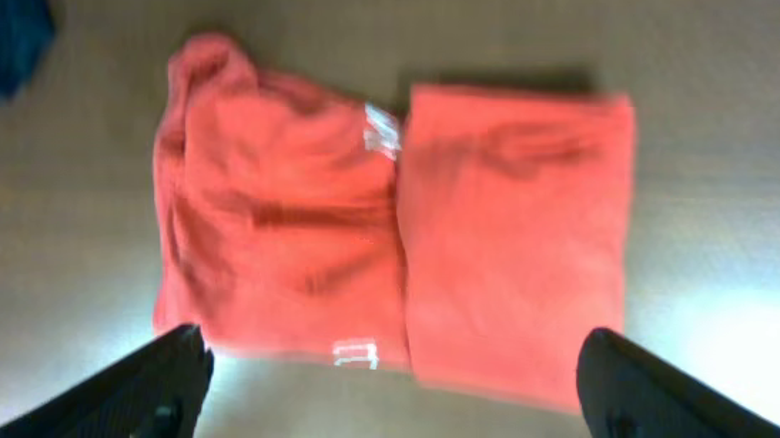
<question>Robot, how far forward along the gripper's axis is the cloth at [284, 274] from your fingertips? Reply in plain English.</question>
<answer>25.0 cm more.</answer>
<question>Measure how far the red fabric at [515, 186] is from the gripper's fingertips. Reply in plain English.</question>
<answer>23.3 cm, roughly.</answer>
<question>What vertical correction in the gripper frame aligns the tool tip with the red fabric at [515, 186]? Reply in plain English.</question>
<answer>Shift 6.2 cm down.</answer>
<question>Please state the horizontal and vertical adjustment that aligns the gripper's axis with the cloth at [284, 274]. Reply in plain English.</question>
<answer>It's 9.3 cm left and 16.4 cm down.</answer>
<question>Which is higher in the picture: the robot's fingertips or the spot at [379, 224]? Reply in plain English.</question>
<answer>The spot at [379, 224] is higher in the picture.</answer>
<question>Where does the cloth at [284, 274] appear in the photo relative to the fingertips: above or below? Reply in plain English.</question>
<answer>The cloth at [284, 274] appears above the fingertips in the photo.</answer>
